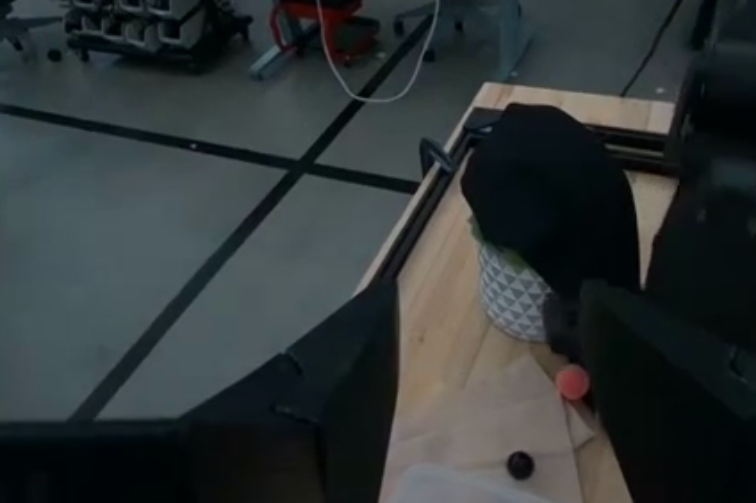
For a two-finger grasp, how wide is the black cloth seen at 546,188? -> 12.8 cm.
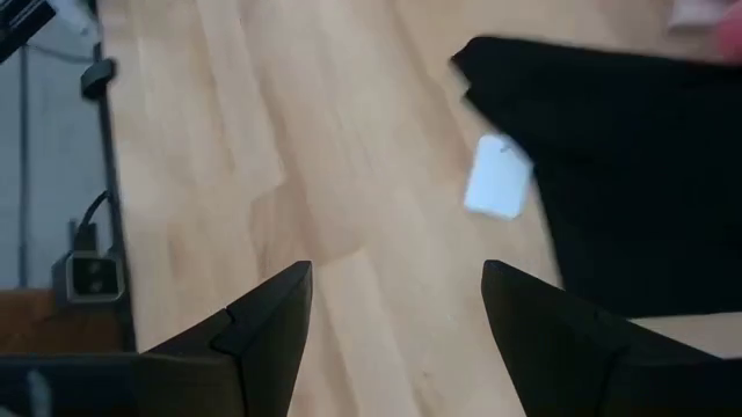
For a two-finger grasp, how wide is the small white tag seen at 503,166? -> 3.6 cm.
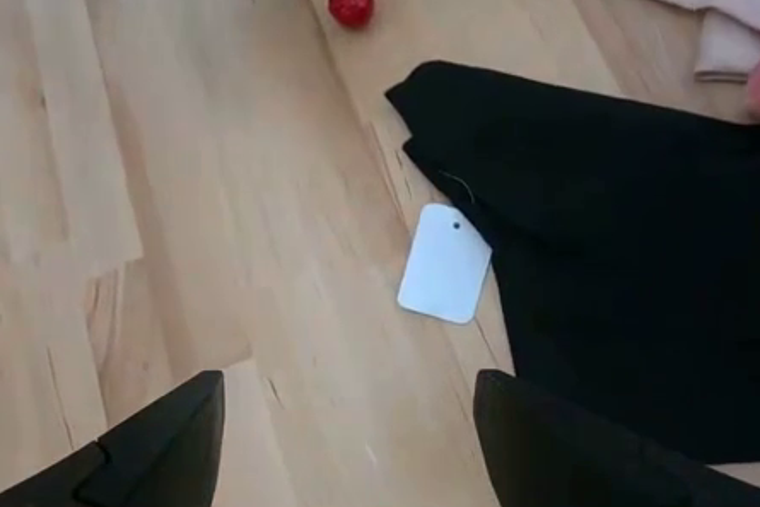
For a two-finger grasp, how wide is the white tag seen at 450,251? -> 3.6 cm.
